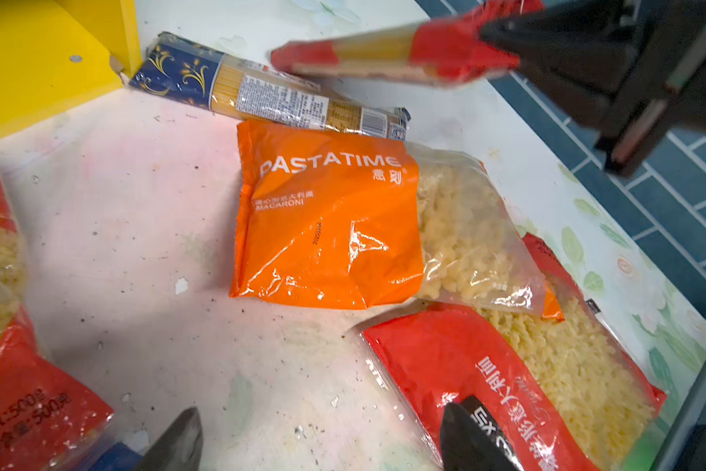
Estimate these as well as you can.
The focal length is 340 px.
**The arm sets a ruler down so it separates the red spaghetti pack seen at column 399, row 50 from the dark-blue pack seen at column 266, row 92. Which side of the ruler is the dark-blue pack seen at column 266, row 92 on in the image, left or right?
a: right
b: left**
b

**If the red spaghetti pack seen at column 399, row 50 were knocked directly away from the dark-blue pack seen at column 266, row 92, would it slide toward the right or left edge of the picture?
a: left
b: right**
b

